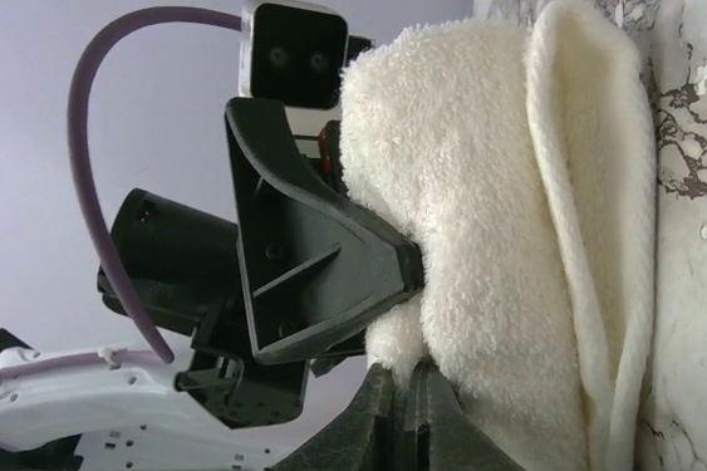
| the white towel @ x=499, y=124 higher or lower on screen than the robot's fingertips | higher |
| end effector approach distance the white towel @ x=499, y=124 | 2.9cm |
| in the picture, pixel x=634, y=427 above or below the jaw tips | below |
